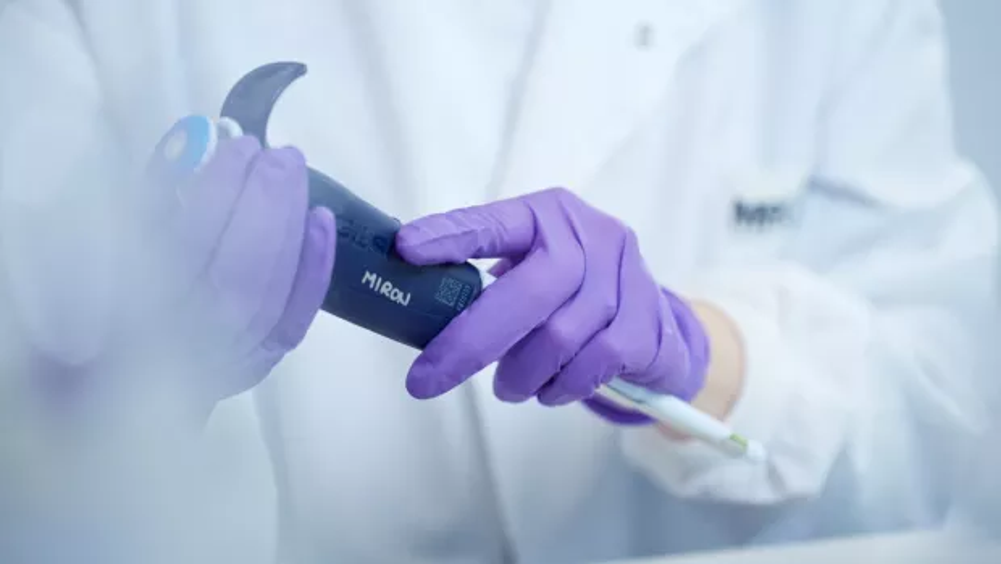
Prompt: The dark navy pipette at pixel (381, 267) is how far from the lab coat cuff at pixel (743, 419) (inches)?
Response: 9.0 in

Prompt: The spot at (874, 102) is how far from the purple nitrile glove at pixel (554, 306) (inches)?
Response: 10.4 in

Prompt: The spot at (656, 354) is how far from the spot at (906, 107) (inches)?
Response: 9.4 in

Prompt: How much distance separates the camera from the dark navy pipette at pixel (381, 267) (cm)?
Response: 44.4 cm

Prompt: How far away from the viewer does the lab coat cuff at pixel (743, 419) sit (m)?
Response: 0.605 m

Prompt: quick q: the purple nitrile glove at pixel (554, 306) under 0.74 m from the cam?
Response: Yes

